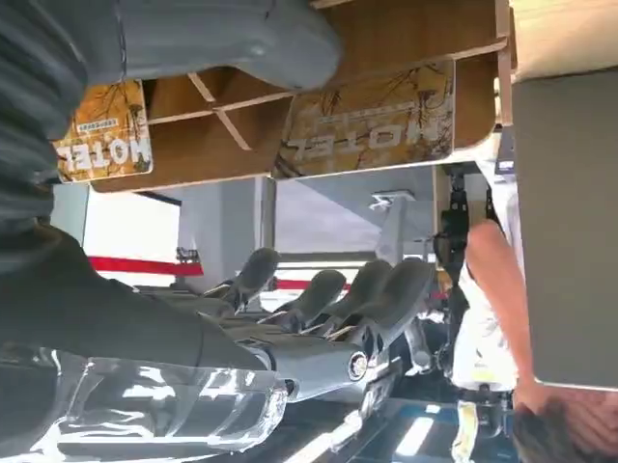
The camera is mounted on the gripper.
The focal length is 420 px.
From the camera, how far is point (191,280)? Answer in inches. 56.6
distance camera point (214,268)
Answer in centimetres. 138.1
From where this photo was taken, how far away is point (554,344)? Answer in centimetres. 25.1
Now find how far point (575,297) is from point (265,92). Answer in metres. 0.237
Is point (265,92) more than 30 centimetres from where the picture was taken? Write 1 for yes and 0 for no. 0
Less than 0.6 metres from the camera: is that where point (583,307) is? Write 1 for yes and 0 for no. 1
